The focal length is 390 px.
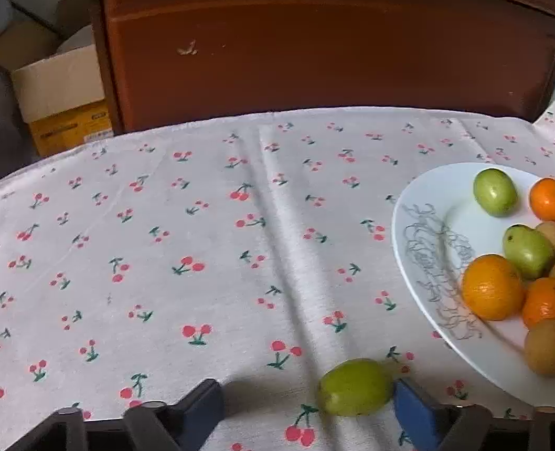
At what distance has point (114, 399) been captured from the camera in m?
0.154

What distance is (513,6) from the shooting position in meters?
0.279

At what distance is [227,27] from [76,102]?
0.230 metres

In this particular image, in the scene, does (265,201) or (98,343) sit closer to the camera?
(98,343)

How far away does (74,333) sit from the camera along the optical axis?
18.0 centimetres

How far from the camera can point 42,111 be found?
393mm

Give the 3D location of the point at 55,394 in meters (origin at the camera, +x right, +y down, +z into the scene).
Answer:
(-0.109, 0.075, 0.153)

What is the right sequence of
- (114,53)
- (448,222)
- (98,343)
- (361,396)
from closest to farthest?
(361,396), (98,343), (448,222), (114,53)

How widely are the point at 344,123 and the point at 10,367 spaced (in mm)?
303

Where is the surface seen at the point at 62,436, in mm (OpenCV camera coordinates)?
(-56, 50, 77)

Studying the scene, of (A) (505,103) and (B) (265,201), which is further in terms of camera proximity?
(A) (505,103)

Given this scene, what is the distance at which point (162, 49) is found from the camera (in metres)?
0.279

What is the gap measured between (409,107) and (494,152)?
0.090m

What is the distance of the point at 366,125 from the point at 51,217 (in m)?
0.263

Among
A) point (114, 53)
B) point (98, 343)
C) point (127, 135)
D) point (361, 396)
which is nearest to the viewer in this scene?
point (361, 396)

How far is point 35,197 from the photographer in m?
0.265

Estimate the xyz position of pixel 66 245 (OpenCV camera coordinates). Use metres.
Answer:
(-0.137, 0.008, 0.227)

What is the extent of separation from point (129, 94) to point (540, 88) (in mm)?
415

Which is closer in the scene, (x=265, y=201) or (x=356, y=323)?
(x=356, y=323)

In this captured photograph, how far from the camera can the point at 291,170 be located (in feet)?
0.906

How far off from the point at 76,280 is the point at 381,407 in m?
0.178

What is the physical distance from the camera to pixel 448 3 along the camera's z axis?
0.279 m

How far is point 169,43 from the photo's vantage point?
0.277 metres
